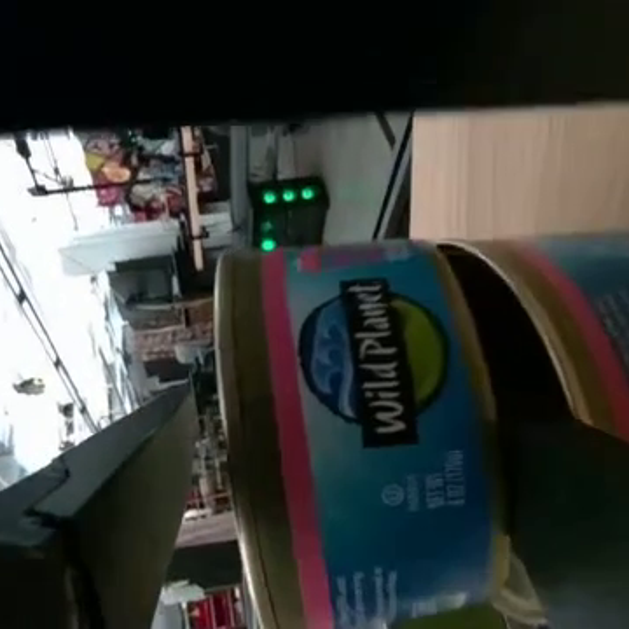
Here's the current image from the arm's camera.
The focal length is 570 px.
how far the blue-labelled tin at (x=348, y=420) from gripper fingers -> 0.5 in
